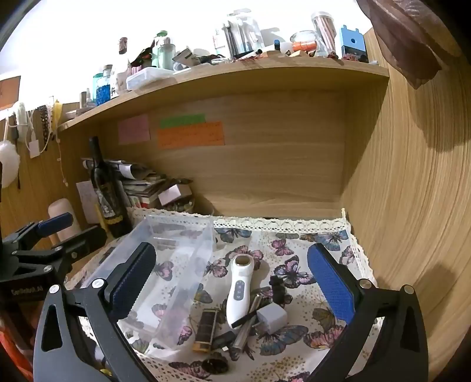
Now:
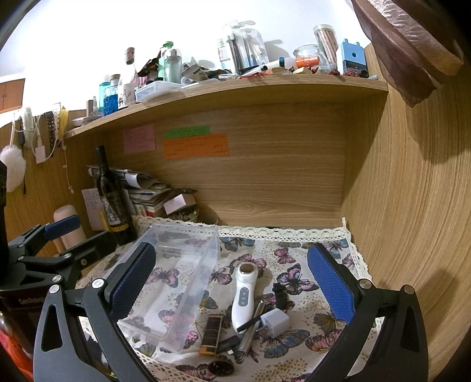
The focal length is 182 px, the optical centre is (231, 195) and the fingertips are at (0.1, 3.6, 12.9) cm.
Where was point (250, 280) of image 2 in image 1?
[246, 273]
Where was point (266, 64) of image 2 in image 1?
[261, 48]
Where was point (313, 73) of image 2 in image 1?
[311, 56]
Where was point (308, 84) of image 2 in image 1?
[305, 67]
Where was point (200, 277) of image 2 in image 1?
[195, 269]
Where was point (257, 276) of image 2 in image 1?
[253, 268]
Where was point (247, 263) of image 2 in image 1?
[243, 255]
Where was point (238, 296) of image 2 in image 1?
[233, 289]
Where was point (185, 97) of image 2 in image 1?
[177, 83]
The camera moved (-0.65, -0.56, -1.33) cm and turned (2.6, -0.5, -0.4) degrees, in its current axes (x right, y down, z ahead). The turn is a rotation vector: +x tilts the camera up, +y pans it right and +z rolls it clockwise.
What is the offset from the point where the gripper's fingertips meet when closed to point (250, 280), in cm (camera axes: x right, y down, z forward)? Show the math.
Same point in image 1: (246, 273)
Lens distortion: small
Corrected for the turn = (246, 273) rotated by (-2.6, 0.5, 0.4) degrees = (247, 283)
Shift in x = 247 - 250 = -3 px, too small to triangulate
Depth: about 28.5 cm
Right of the camera: about 3.4 cm
Down from the camera: about 14.6 cm
Offset = (right, down, depth) - fingertips = (3.4, 14.6, 28.5) - (0.1, 3.6, 12.9) = (3.3, 11.0, 15.6) cm
Between the fingers? no
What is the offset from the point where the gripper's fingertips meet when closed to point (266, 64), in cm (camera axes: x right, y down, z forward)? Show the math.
Same point in image 1: (261, 48)
Lens distortion: too large to triangulate
Depth: about 22.3 cm
Right of the camera: about 5.5 cm
Down from the camera: about -20.1 cm
Offset = (right, down, depth) - fingertips = (5.5, -20.1, 22.3) - (0.1, 3.6, 12.9) = (5.4, -23.7, 9.4) cm
Between the fingers? no
